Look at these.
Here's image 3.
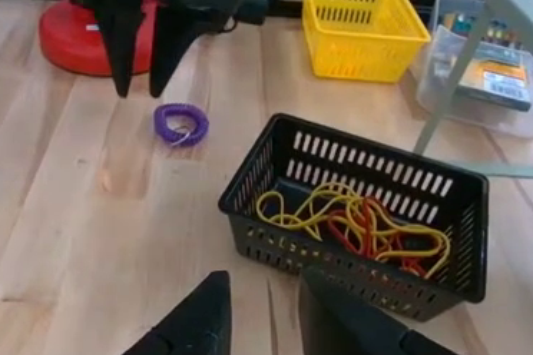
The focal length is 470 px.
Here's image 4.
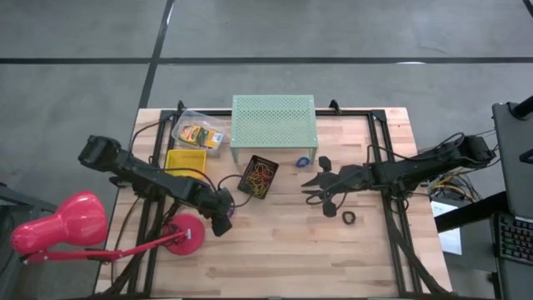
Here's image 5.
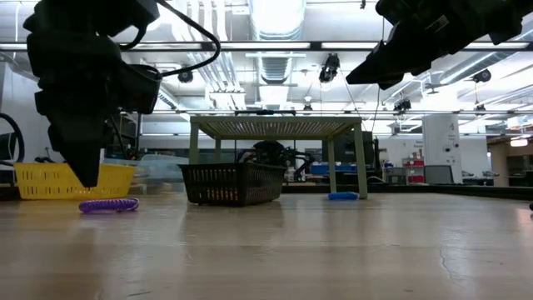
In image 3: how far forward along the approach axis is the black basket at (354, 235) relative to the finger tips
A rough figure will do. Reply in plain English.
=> Around 212 mm forward.
